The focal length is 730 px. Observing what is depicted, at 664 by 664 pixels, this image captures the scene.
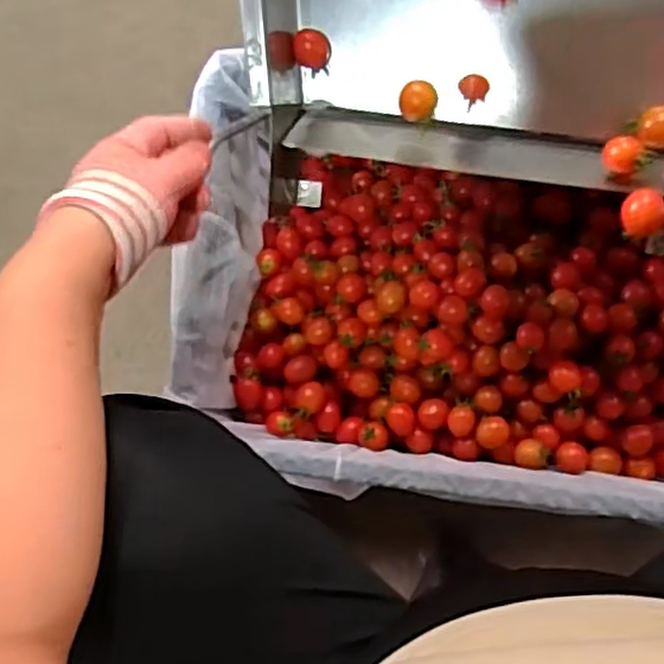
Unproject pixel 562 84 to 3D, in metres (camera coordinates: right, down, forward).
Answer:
(0.177, -0.189, 0.550)

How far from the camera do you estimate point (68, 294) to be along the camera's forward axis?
370 mm

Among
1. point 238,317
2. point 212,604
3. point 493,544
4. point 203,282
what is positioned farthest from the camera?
point 493,544

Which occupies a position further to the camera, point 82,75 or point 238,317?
point 82,75

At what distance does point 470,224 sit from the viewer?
70.0cm

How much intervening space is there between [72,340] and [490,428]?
0.397 metres

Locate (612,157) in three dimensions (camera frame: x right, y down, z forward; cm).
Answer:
(19.2, -12.0, 49.2)

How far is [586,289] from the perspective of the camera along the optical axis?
650 mm

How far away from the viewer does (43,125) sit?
1009 mm

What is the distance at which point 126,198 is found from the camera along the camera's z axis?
16.03 inches

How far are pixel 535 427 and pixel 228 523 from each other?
0.327 m

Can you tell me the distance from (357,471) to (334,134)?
0.856 feet

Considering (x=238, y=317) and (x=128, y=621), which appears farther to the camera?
(x=238, y=317)

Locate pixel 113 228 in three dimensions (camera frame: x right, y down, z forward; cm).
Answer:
(-12.0, -5.7, 40.2)

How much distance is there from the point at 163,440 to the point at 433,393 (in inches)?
12.38

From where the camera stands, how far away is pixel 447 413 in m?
0.658

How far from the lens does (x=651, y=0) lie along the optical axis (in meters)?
0.506

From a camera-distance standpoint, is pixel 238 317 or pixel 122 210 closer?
pixel 122 210

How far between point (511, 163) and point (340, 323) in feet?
0.734

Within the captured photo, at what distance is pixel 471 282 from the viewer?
2.093 ft

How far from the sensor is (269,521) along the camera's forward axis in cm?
46.0

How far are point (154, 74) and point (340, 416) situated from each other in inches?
23.49

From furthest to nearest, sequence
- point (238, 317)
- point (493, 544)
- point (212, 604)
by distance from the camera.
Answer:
1. point (493, 544)
2. point (238, 317)
3. point (212, 604)
